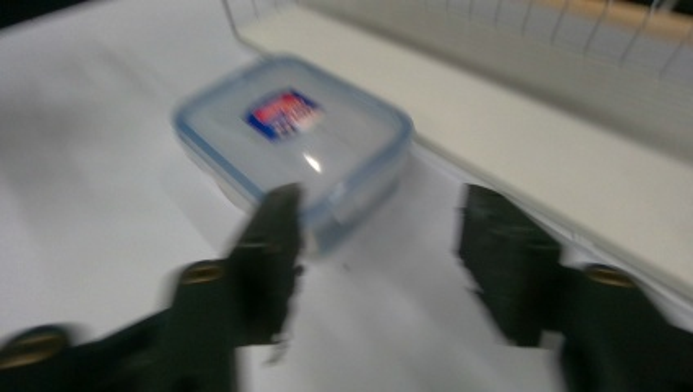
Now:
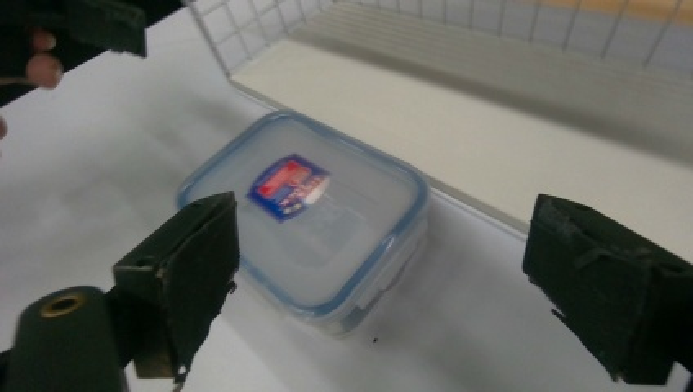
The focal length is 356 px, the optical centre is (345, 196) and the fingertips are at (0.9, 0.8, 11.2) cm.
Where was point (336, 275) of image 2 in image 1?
[319, 189]
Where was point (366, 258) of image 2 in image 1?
[348, 178]
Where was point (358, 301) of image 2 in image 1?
[338, 214]
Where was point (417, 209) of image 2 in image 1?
[400, 146]
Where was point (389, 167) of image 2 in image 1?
[378, 109]
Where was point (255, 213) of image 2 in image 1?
[248, 132]
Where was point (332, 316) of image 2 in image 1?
[313, 223]
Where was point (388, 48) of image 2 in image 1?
[390, 22]
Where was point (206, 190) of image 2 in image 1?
[205, 111]
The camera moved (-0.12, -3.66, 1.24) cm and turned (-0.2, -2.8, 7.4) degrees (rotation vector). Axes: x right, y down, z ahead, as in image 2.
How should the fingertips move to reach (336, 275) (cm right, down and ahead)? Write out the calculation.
Match in image 1: (319, 189)
Lens distortion: small
Without the rotation = (319, 189) rotated by (0.2, 2.8, -7.4) degrees = (336, 190)
Parallax in y = 190 − 275 = -85 px
Pixels from centre = 190 − 196 = -6 px
Depth = (focal length × move down − pixels from centre × move ahead) ÷ parallax = (356 × (-3.66) − (-6) × 1.24) ÷ (-85) = (-1302.96 − (-7.44)) ÷ (-85) = -1295.52 ÷ (-85) = 15.2 cm
Right of the camera = (x − centre x) × depth ÷ focal length = (336 − 345) × 15.2 ÷ 356 = -0.4 cm
Down from the camera = (y − centre y) × depth ÷ focal length = (275 − 196) × 15.2 ÷ 356 = 3.4 cm
From the fingertips = (right, down, depth) − fingertips = (-0.4, 3.4, 15.2) − (0.9, 0.8, 11.2) = (-1.3, 2.6, 4.0) cm
Between the fingers? no
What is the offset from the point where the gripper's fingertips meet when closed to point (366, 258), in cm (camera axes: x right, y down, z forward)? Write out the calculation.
Match in image 1: (348, 178)
Lens distortion: small
Without the rotation = (348, 178) rotated by (0.2, 2.8, -7.4) degrees = (363, 175)
Parallax in y = 175 − 258 = -83 px
Pixels from centre = 175 − 196 = -21 px
Depth = (focal length × move down − pixels from centre × move ahead) ÷ parallax = (356 × (-3.66) − (-21) × 1.24) ÷ (-83) = (-1302.96 − (-26.04)) ÷ (-83) = -1276.92 ÷ (-83) = 15.4 cm
Right of the camera = (x − centre x) × depth ÷ focal length = (366 − 345) × 15.4 ÷ 356 = 0.9 cm
Down from the camera = (y − centre y) × depth ÷ focal length = (258 − 196) × 15.4 ÷ 356 = 2.7 cm
From the fingertips = (right, down, depth) − fingertips = (0.9, 2.7, 15.4) − (0.9, 0.8, 11.2) = (0.0, 1.9, 4.2) cm
Between the fingers? no
